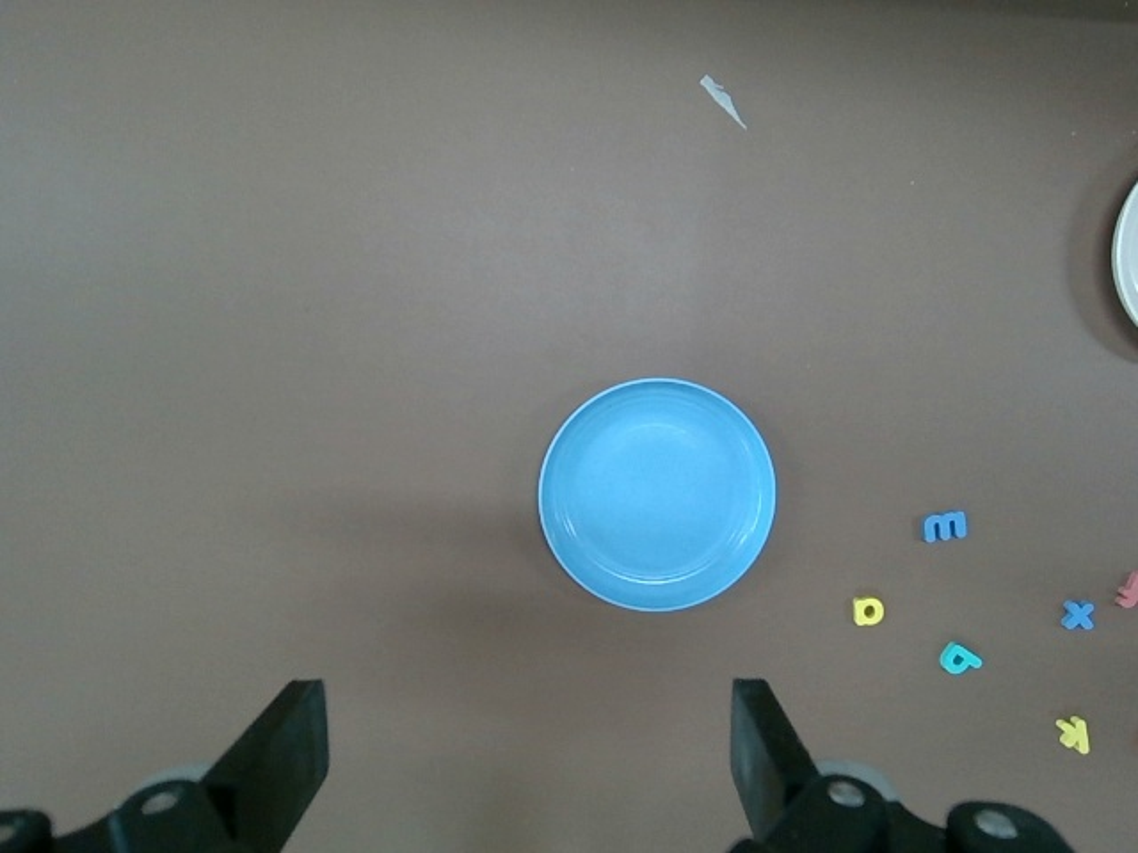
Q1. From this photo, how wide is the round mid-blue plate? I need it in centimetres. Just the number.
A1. 19.6

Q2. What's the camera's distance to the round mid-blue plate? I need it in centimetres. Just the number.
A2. 59.0

